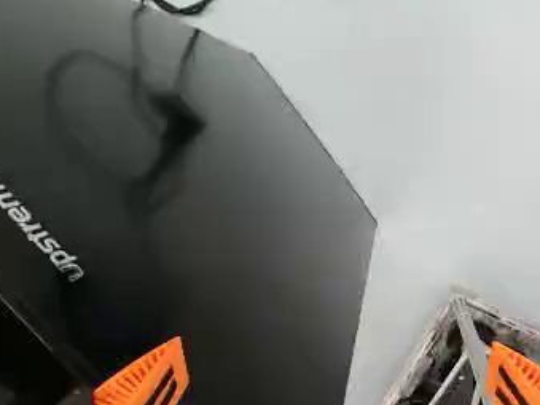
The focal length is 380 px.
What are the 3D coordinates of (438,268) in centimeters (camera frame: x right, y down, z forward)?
(40.5, 15.6, 85.6)

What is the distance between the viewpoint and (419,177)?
2.754 ft

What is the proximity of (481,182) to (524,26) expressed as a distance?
306 mm

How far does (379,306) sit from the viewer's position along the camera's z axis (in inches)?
36.04

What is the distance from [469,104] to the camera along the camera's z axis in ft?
2.588

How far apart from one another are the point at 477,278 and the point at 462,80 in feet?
1.443

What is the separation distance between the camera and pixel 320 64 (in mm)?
870

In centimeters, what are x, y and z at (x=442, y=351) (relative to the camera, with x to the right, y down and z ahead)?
(39.8, 34.4, 79.6)

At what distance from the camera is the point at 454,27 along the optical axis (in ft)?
2.557

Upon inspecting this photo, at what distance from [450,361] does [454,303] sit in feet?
0.465

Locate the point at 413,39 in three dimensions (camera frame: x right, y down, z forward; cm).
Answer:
(29.5, -33.0, 80.7)

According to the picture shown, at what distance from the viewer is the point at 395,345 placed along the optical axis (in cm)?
91.8

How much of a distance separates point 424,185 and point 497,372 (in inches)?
29.33

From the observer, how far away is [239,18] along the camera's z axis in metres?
0.911

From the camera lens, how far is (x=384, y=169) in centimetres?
86.2

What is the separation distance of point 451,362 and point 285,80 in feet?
2.409

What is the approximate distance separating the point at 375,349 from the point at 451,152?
532mm

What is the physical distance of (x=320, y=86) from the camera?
87.7 cm
